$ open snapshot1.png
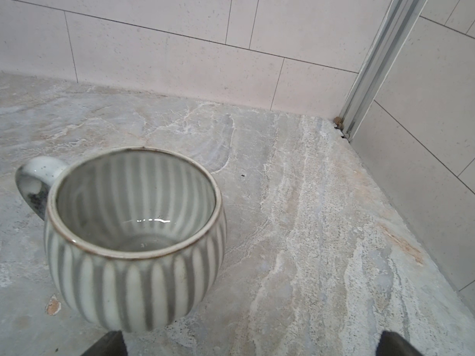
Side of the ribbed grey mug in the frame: left.
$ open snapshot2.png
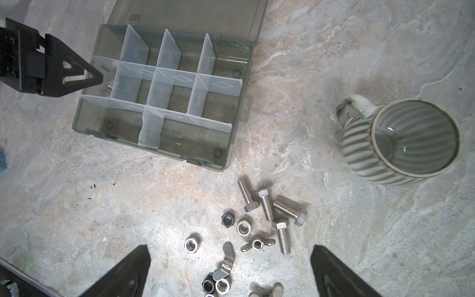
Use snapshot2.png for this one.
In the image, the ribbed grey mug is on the right.
